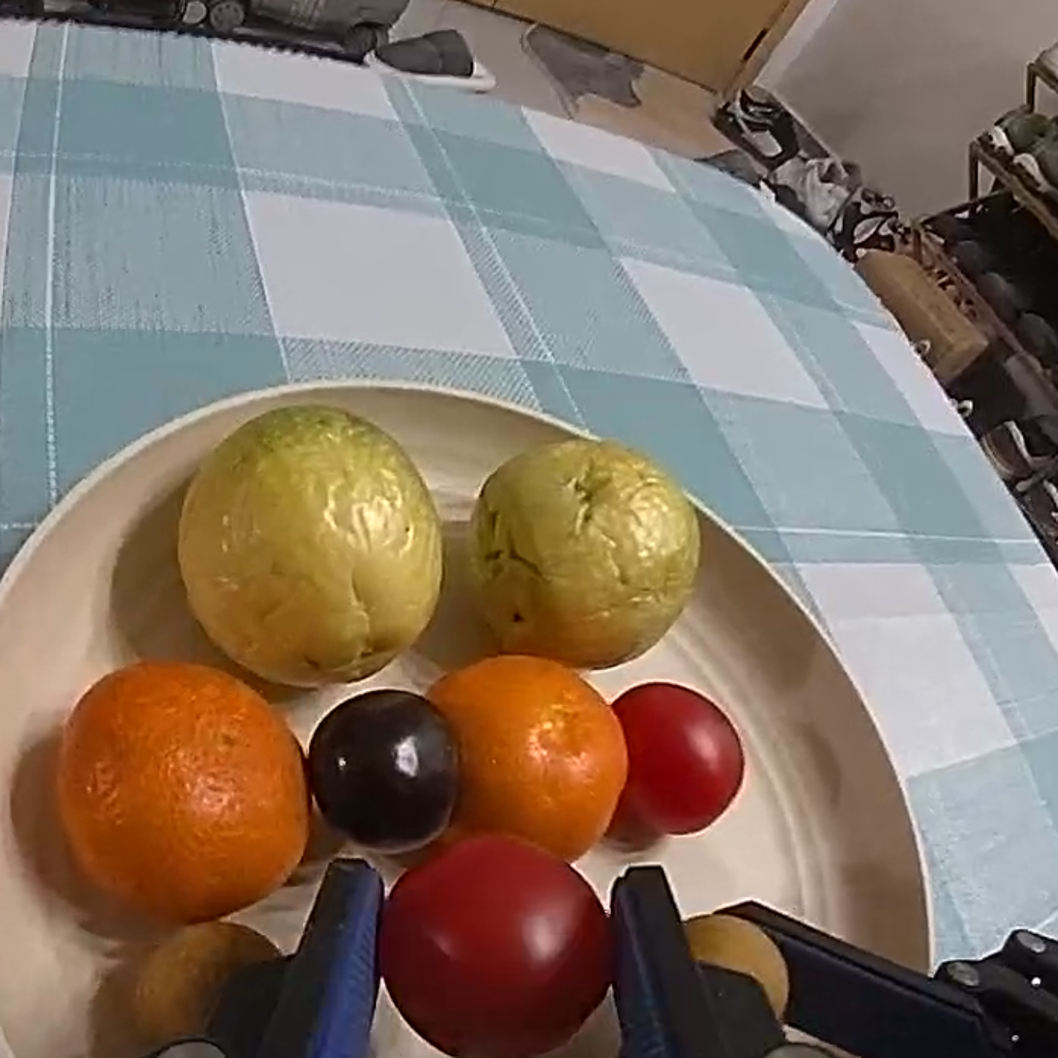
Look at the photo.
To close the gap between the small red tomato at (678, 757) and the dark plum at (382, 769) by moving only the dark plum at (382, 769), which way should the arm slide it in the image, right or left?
right
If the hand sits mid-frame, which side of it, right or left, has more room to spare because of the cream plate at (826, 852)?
left
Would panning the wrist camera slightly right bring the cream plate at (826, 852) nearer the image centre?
yes
